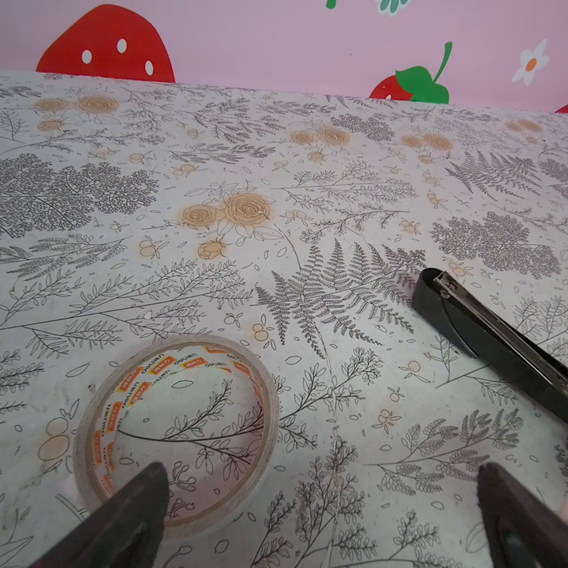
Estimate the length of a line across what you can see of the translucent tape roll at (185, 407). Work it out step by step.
True size ≈ 8.9 cm
Opposite edges: (92, 401), (267, 464)
Size in the image = sqrt((267 - 92)^2 + (464 - 401)^2) = 186 px
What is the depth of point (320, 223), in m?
0.292
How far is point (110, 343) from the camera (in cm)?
19.5
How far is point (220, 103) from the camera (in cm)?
39.2
